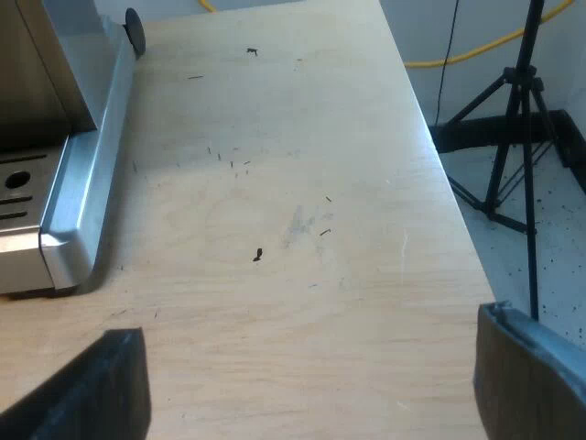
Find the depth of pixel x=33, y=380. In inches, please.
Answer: 14.9 in
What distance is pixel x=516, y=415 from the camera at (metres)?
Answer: 0.094 m
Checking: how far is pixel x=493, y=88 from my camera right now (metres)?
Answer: 1.161 m
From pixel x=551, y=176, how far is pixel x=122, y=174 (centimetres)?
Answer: 130.8 cm
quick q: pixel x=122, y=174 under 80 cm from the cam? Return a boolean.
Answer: True
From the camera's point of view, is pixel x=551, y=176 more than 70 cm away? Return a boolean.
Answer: True
